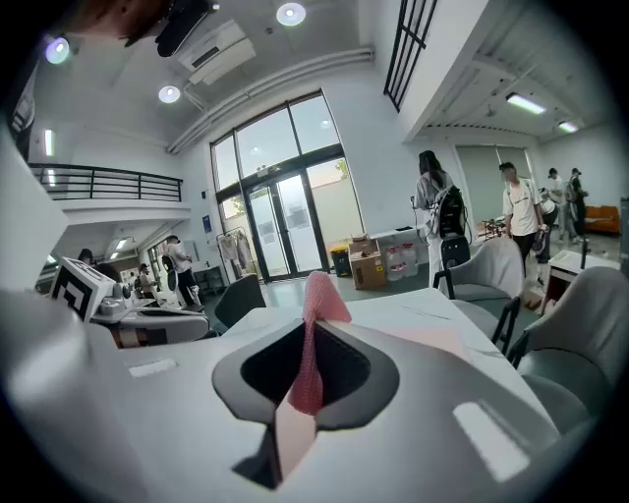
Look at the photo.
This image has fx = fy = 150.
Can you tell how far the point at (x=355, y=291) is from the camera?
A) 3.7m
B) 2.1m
B)
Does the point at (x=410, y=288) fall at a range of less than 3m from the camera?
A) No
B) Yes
B)
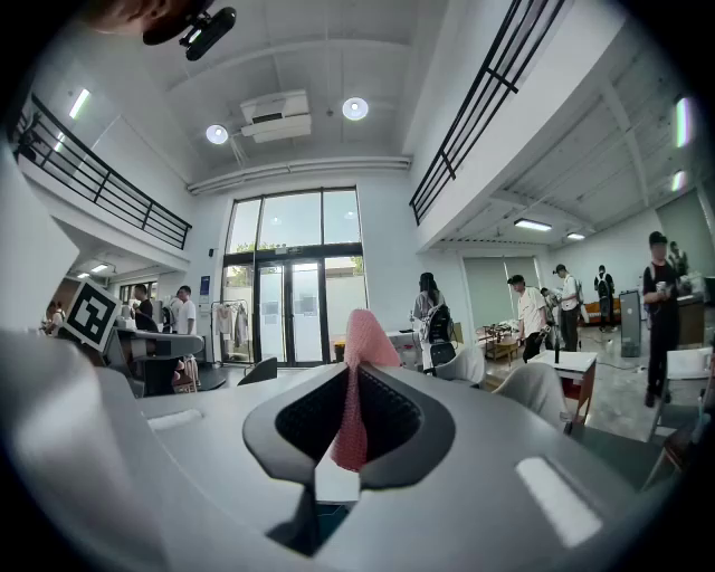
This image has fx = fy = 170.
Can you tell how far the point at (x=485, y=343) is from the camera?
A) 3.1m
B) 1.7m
A)
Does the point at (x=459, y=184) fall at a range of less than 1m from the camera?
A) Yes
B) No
B)
